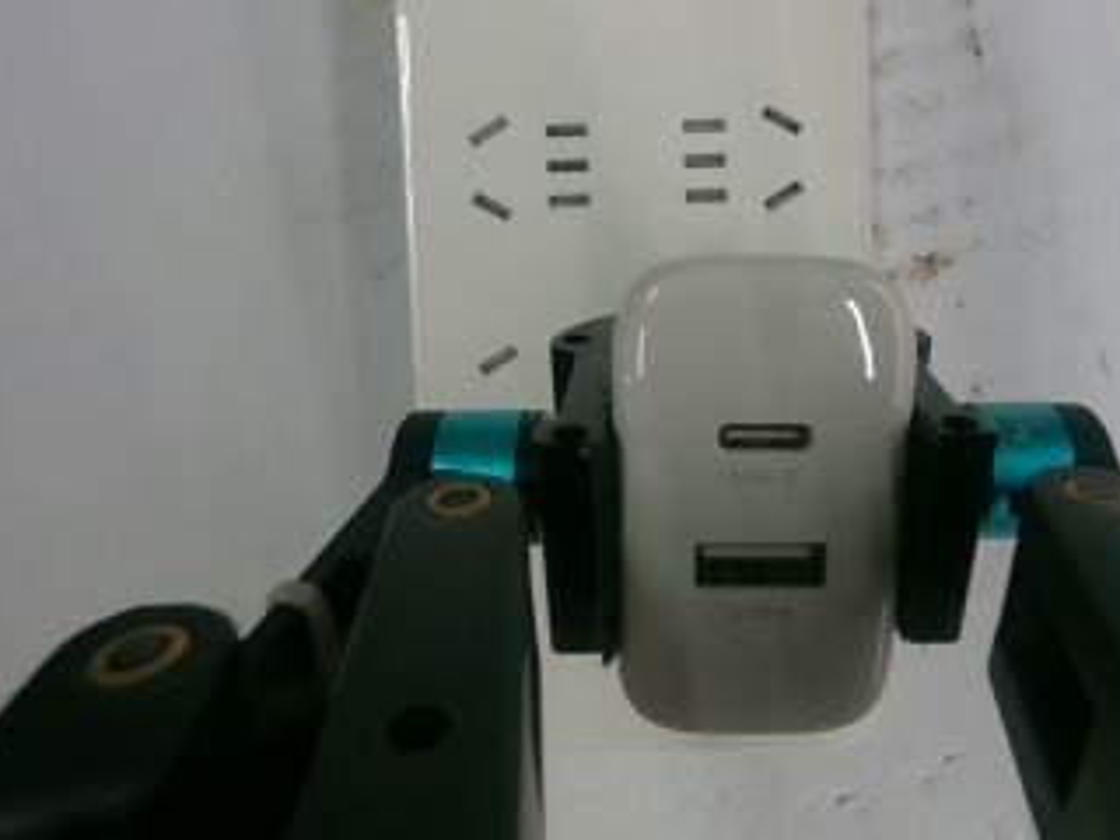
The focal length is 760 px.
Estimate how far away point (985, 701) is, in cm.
17.6
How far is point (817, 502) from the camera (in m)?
0.092
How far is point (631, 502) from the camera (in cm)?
9.3
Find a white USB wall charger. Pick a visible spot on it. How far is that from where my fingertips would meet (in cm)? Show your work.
Where the fingertips would meet: pixel (731, 463), depth ≈ 11.2 cm
White USB wall charger: pixel (761, 491), depth ≈ 9.2 cm
Ahead = object depth - fingertip depth = 9.2 - 11.2 = -2.0 cm
Right of the fingertips ≈ 0.2 cm
Down from the fingertips ≈ 0.2 cm
Straight-line distance = sqrt(ahead^2 + right^2 + down^2) = sqrt((-2.0)^2 + 0.2^2 + 0.2^2) = 2.0 cm
